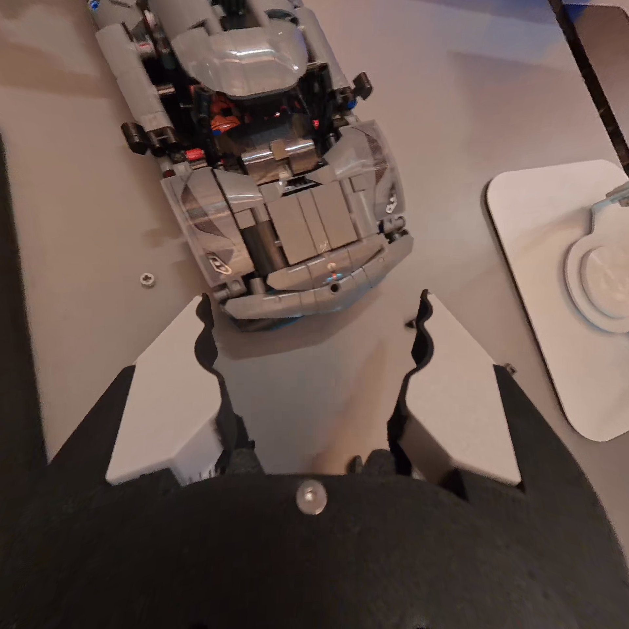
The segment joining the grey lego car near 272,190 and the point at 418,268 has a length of 12.4 cm.
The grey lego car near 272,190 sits 13.0 cm from the camera.
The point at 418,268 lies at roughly 20.0 cm from the camera.
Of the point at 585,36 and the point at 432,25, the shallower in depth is the point at 432,25.
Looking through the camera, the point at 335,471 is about 16.3 cm away.
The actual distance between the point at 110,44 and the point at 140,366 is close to 16.2 cm.
